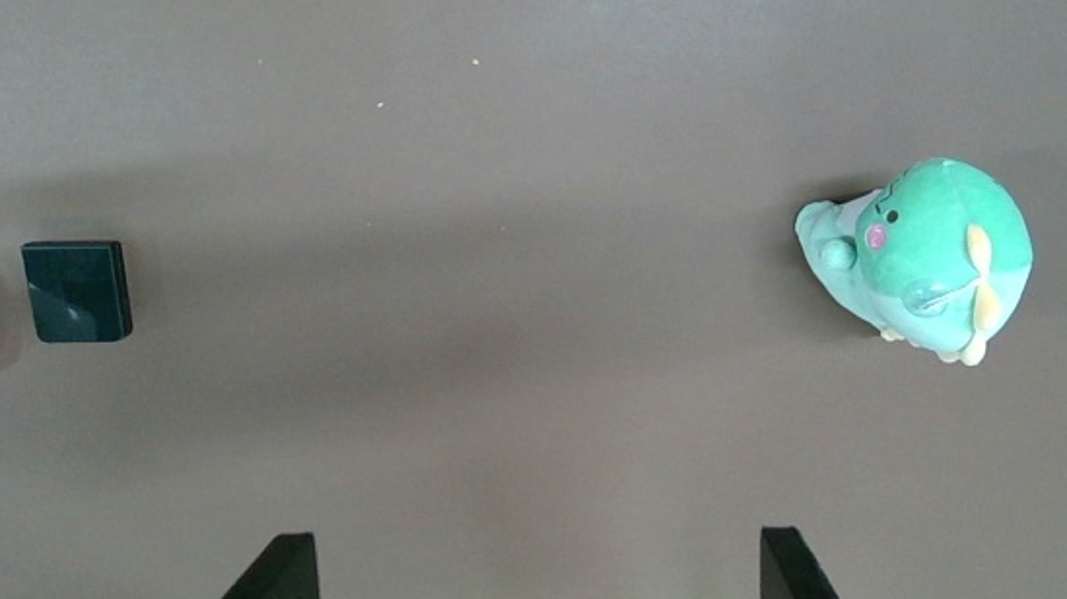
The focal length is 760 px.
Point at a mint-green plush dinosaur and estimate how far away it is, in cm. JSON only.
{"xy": [928, 257], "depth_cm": 45.8}
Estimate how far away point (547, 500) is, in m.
0.681
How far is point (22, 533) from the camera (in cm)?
68.0
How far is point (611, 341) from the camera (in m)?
0.647
